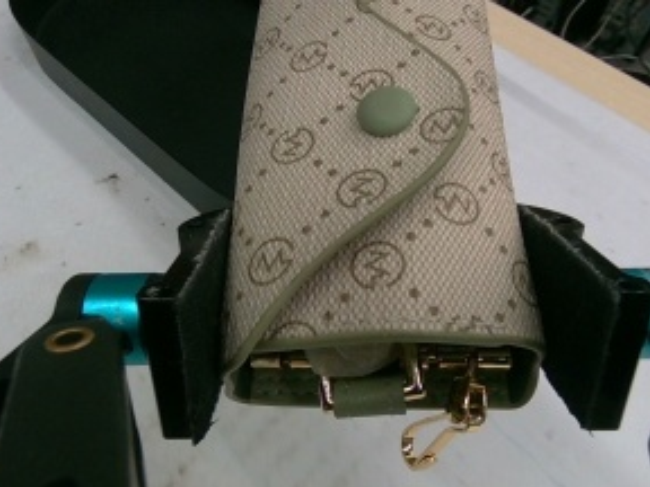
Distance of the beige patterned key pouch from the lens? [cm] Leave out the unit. 8
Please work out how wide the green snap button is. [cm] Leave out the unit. 1
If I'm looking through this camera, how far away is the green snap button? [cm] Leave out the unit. 9
